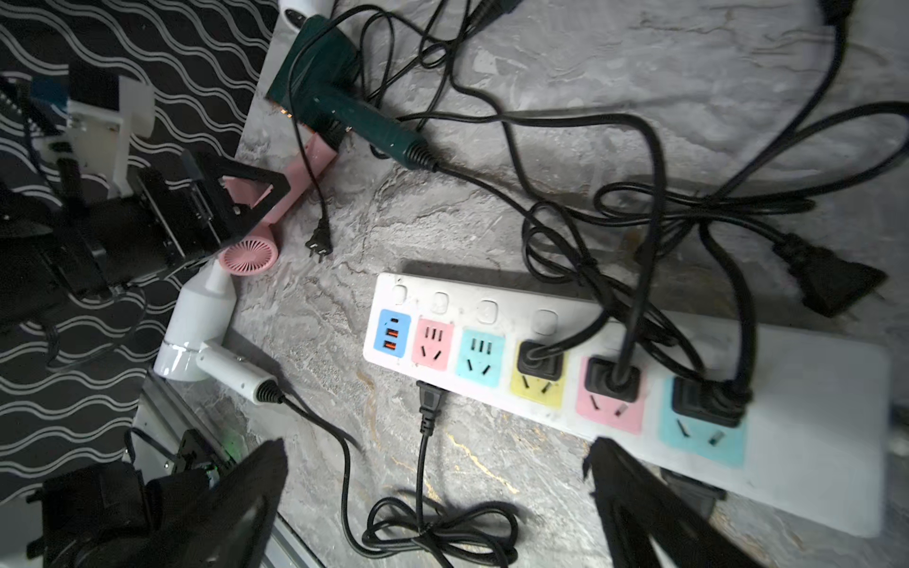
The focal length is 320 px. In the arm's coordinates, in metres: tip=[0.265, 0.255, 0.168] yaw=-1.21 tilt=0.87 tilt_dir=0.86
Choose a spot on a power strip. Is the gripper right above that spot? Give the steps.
Power strip: pixel (807, 387)
Spot straight below the gripper: (541, 415)
Gap right in the picture ≈ 0.122 m
Gap up in the picture ≈ 0.018 m
Picture right, in the arm's axes = (cos(yaw), sin(yaw)) = (cos(-1.21), sin(-1.21)) = (0.353, -0.936)
Picture up, in the arm's axes = (-sin(yaw), cos(yaw)) = (0.936, 0.353)
Move = gap right × picture right + gap up × picture up = 0.122 × (0.353, -0.936) + 0.018 × (0.936, 0.353) = (0.060, -0.108) m
New position = tip + move = (0.265, 0.255) + (0.060, -0.108) = (0.325, 0.147) m
Distance to move = √(0.060² + (-0.108)²) = 0.124 m
Lined up (within 0.02 m)? 0.124 ≥ 0.02, so no
